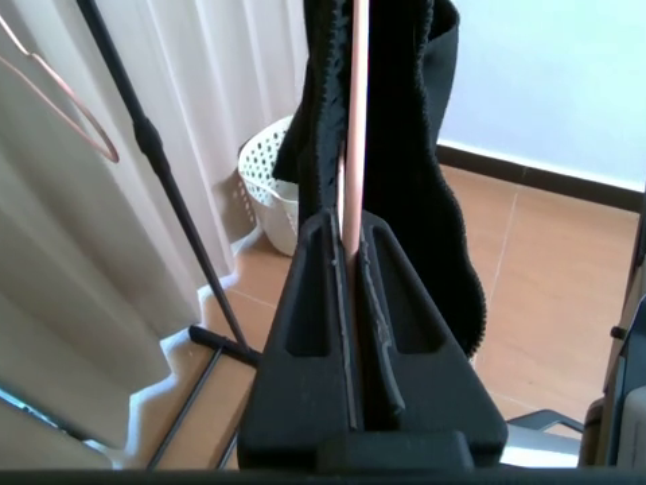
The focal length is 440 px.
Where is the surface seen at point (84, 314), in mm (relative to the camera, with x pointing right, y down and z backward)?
(-507, 153, -907)

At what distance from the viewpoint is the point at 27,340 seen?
32.05 inches

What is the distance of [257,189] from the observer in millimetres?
1276

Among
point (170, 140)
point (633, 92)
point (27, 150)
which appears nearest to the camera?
point (27, 150)

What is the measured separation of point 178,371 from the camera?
128.6 centimetres

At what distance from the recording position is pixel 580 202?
1563mm

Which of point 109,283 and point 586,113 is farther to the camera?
point 586,113

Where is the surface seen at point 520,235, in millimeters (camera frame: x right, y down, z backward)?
(671, -24, -1498)

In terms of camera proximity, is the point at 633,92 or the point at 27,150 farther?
the point at 633,92

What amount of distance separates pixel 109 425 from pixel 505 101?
152.9 centimetres

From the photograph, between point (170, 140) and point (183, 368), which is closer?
point (170, 140)

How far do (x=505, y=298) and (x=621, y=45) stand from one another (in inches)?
30.25

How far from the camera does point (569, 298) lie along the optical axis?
4.370 feet

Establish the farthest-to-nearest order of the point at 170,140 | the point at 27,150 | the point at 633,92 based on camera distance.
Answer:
the point at 633,92
the point at 170,140
the point at 27,150

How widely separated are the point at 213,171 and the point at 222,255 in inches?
10.89

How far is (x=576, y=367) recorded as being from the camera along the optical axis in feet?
3.936

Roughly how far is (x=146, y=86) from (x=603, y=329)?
135.0 centimetres

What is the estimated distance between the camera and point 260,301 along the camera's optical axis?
1414 mm

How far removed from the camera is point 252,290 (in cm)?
144.5

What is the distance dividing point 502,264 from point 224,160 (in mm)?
941

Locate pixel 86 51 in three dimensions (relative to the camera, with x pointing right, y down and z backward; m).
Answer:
(-0.422, -0.340, -0.765)

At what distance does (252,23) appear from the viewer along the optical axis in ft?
3.719

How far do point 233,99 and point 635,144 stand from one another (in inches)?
49.36
